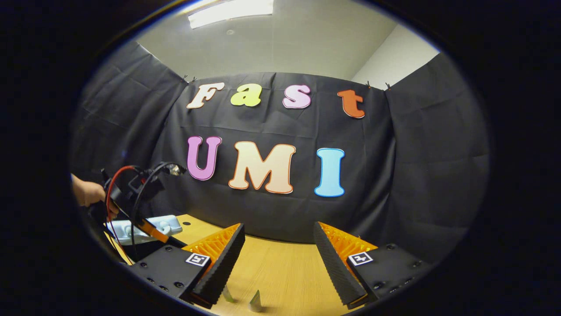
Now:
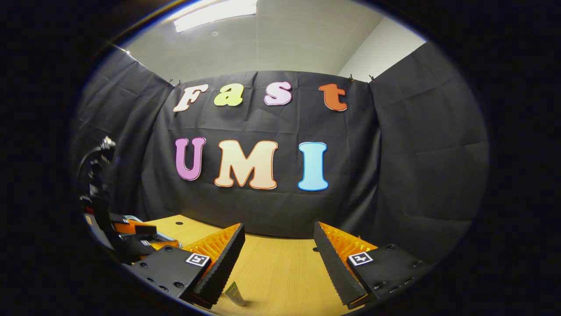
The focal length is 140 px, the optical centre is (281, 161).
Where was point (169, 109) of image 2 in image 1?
[183, 106]
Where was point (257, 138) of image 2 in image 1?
[275, 141]
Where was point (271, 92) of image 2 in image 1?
[289, 95]
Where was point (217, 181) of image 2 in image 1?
[231, 183]
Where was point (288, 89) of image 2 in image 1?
[307, 93]
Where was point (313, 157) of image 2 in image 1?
[330, 163]
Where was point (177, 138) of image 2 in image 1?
[190, 135]
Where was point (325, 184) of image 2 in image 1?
[341, 191]
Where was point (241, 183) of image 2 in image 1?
[256, 186]
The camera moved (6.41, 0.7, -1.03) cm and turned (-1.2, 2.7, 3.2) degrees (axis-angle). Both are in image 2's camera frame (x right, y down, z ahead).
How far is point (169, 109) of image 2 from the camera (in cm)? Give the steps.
Match in image 1: (183, 106)
Lens distortion: too large to triangulate
Depth ≈ 89.7 cm
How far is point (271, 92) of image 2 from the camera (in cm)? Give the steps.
Match in image 1: (289, 95)
Lens distortion: too large to triangulate
Depth ≈ 90.9 cm
